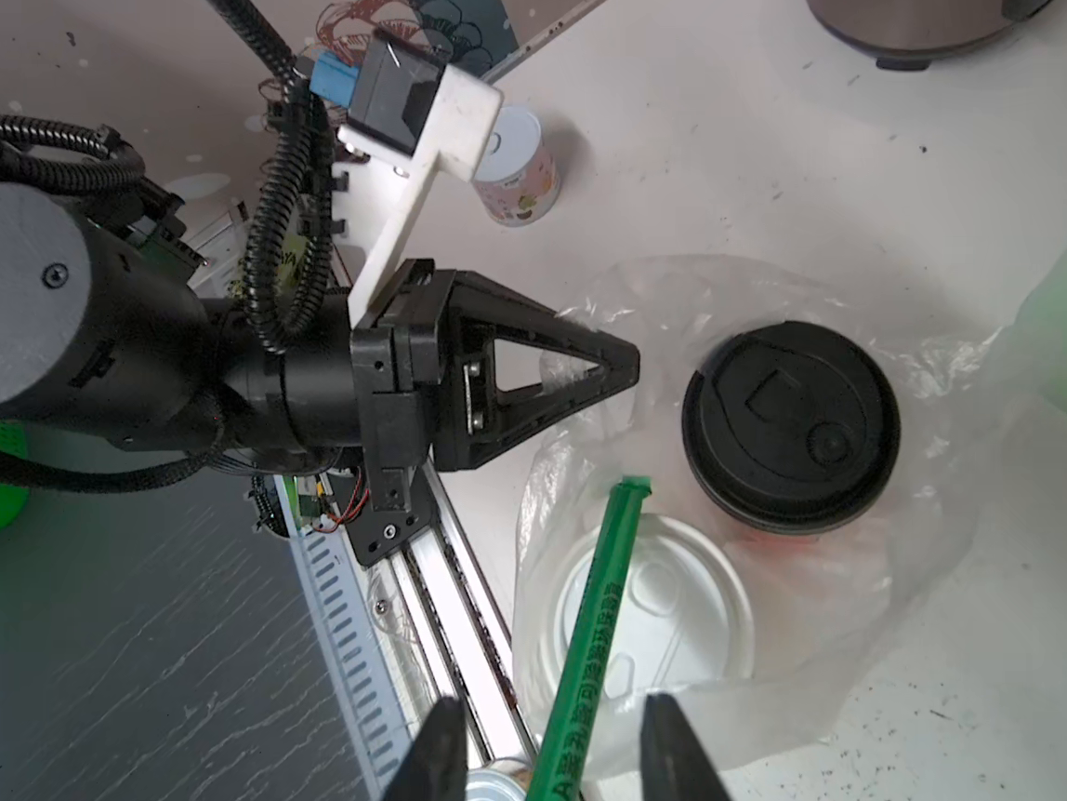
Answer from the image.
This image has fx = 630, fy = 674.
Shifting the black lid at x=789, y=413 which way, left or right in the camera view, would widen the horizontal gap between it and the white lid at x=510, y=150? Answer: right
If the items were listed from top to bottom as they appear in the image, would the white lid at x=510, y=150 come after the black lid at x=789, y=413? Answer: no
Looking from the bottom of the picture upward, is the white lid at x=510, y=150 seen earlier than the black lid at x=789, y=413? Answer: no
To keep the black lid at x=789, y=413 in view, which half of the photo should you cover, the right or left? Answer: left
